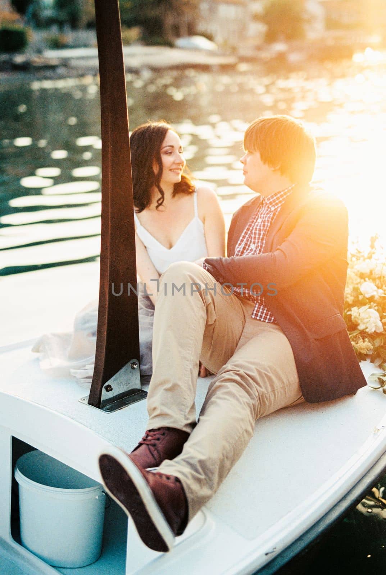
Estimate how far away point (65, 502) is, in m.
1.795
